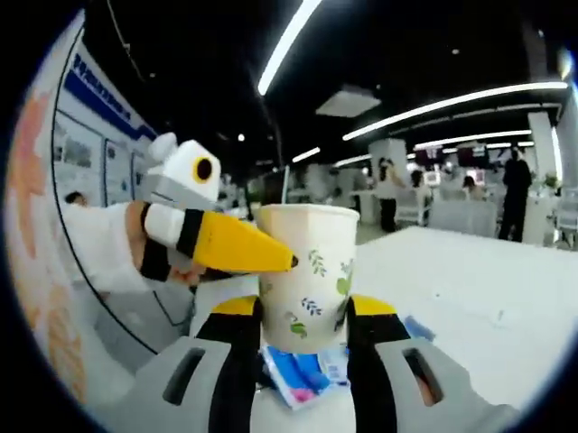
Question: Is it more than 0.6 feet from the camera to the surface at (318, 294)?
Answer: No

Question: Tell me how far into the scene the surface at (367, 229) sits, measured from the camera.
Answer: 13.0 feet

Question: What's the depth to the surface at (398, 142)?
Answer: 12.1 feet

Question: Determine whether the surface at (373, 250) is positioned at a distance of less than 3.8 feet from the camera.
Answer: Yes

